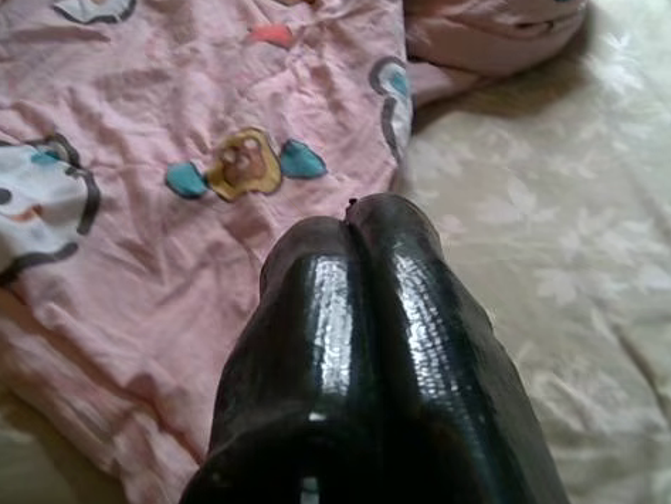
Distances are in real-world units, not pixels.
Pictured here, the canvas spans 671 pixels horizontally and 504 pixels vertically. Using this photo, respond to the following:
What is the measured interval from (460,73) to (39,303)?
456 millimetres

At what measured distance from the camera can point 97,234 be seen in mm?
402

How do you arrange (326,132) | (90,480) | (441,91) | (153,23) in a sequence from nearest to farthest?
(90,480) < (326,132) < (441,91) < (153,23)

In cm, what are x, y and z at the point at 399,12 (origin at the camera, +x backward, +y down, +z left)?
(-55.0, -23.7, -6.3)

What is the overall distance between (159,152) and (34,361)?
198mm

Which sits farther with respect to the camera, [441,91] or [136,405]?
[441,91]

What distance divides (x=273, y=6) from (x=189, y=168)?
15.36 inches

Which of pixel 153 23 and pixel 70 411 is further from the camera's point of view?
pixel 153 23

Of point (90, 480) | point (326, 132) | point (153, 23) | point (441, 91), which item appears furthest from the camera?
point (153, 23)

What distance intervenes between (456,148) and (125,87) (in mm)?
323

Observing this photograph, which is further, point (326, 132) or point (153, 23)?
point (153, 23)

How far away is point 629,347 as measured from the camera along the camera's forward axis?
0.378m

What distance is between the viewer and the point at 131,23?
688 mm

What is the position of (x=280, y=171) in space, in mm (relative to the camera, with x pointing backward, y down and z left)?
(-455, -66, 45)

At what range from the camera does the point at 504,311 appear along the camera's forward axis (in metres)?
0.402

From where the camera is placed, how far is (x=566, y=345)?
380 mm

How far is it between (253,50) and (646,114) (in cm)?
40.6

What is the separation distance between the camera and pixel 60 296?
1.182ft

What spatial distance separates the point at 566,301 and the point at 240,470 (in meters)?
0.388

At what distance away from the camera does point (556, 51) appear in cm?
64.1

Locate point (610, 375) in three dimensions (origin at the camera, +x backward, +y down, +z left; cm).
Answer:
(-36.3, 7.8, -17.4)

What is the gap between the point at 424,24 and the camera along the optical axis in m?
0.584

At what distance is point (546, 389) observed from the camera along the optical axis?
357 millimetres
